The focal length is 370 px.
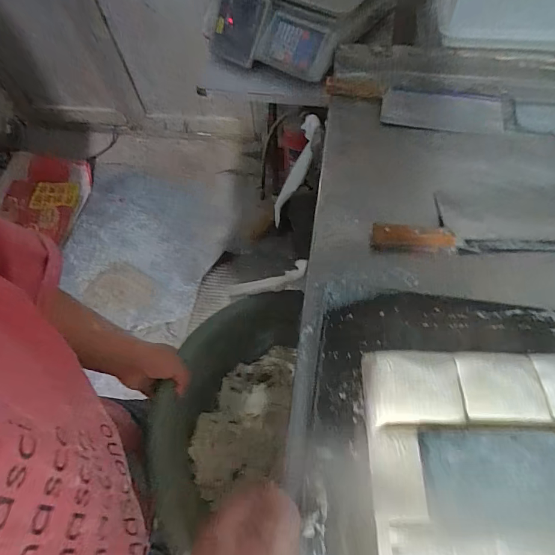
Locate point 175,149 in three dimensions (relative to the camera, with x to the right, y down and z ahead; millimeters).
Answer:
(-467, -584, 1694)

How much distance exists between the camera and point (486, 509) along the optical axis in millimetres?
312

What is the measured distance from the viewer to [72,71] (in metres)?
1.484

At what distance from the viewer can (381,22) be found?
30.83 inches

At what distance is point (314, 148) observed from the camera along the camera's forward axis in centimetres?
73.5

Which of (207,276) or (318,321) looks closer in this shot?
(318,321)

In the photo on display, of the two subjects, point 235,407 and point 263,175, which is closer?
point 235,407

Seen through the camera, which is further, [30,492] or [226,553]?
[226,553]

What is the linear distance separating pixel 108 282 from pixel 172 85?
797 millimetres

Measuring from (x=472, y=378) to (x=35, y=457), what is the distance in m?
0.363

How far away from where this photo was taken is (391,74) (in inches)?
28.08

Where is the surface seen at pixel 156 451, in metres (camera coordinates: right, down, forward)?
(-0.205, 0.295, 0.629)

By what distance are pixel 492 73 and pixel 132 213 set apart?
4.554 feet

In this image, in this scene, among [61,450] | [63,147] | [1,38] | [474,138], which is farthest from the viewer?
[63,147]

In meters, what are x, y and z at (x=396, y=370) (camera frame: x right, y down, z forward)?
(0.119, 0.093, 0.372)

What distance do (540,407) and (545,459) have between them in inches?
1.80

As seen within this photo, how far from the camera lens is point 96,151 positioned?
69.60 inches

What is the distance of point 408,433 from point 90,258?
1513 mm

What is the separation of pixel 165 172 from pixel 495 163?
60.02 inches

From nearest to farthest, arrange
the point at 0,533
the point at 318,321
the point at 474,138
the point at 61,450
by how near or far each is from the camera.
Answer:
the point at 0,533 → the point at 61,450 → the point at 318,321 → the point at 474,138

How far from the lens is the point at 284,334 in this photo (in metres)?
0.717

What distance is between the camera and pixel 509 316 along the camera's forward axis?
48.4 cm

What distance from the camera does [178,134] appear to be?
5.341ft
